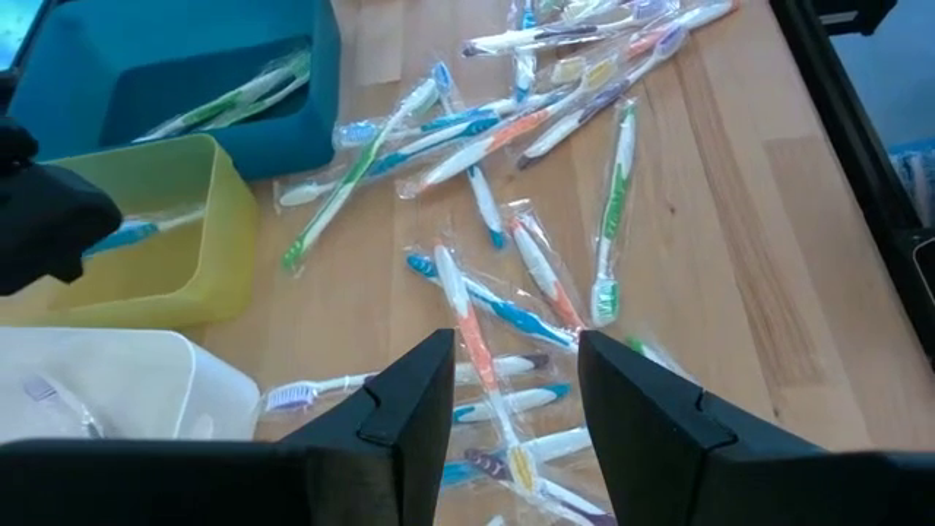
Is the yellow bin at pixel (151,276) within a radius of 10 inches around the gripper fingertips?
no

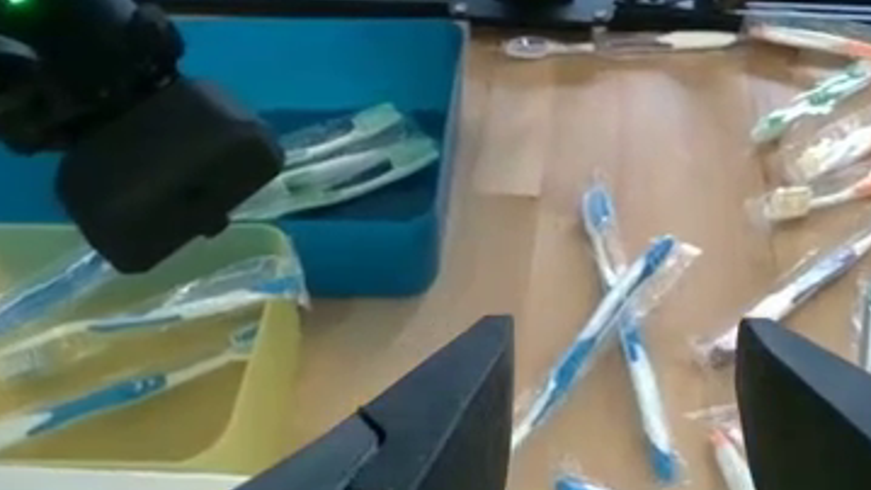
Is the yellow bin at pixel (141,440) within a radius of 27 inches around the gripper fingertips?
yes

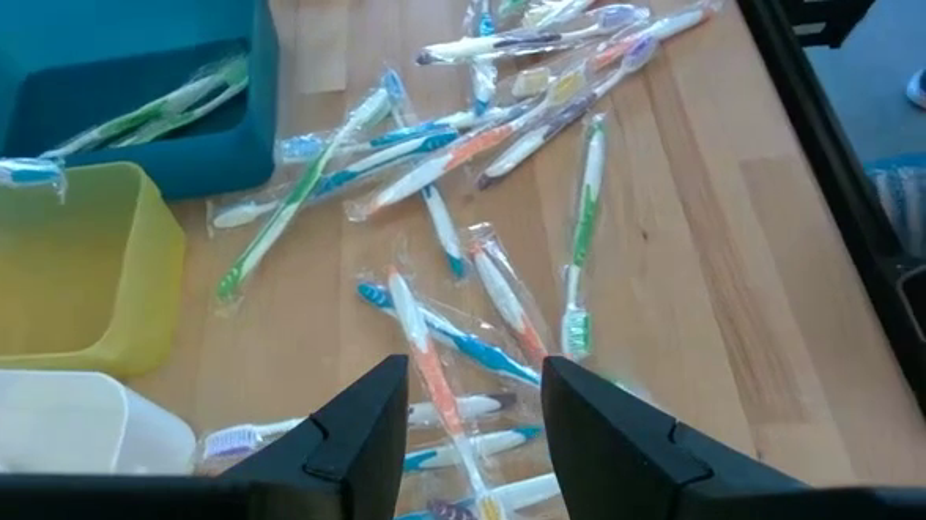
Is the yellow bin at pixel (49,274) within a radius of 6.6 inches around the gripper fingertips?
no

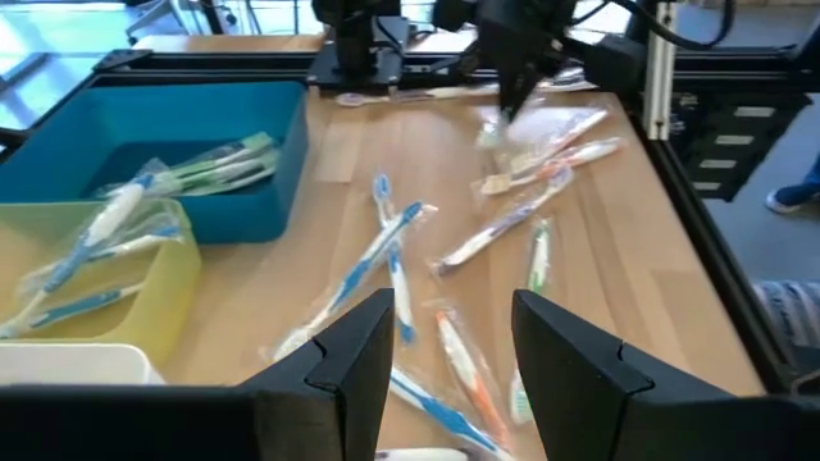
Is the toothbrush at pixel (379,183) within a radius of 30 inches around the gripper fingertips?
yes

